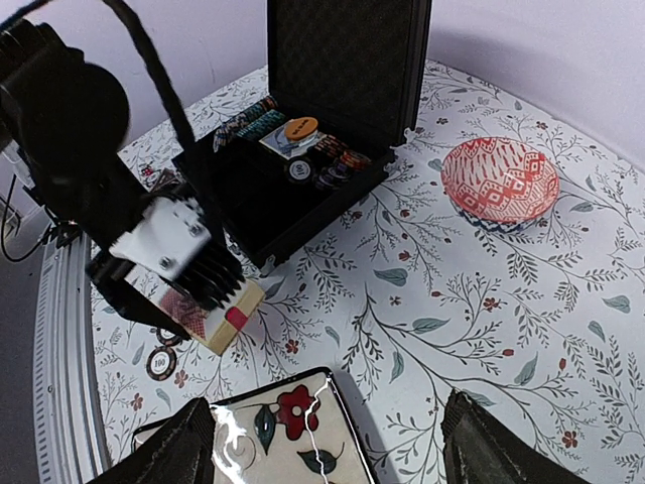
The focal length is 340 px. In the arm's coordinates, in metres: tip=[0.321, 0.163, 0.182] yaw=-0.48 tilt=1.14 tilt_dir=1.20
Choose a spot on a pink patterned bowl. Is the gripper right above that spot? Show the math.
Pink patterned bowl: at (500, 182)
Spot straight below the gripper: (383, 451)
Offset right in the image ≈ 0.159 m
Offset up in the image ≈ 0.240 m
Image right, in the arm's axes = (cos(yaw), sin(yaw)) = (cos(-0.48), sin(-0.48)) = (0.887, -0.462)
Image up, in the arm's axes = (-sin(yaw), cos(yaw)) = (0.462, 0.887)
Move = offset right * image right + offset up * image up = 0.159 * (0.887, -0.462) + 0.240 * (0.462, 0.887) = (0.252, 0.139) m
New position = tip + move = (0.321, 0.163) + (0.252, 0.139) = (0.573, 0.302) m
Distance to move = sqrt(0.252^2 + 0.139^2) = 0.288 m
Lined up (within 0.02 m)? 0.288 >= 0.02, so no
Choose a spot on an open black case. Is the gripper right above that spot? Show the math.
Open black case: at (301, 224)
Spot straight below the gripper: (383, 451)
Offset right in the image ≈ -0.058 m
Offset up in the image ≈ 0.215 m
Image right, in the arm's axes = (cos(yaw), sin(yaw)) = (cos(-0.48), sin(-0.48)) = (0.887, -0.462)
Image up, in the arm's axes = (-sin(yaw), cos(yaw)) = (0.462, 0.887)
Move = offset right * image right + offset up * image up = -0.058 * (0.887, -0.462) + 0.215 * (0.462, 0.887) = (0.048, 0.218) m
New position = tip + move = (0.321, 0.163) + (0.048, 0.218) = (0.369, 0.381) m
Distance to move = sqrt(0.048^2 + 0.218^2) = 0.223 m
Lined up (within 0.02 m)? 0.223 >= 0.02, so no
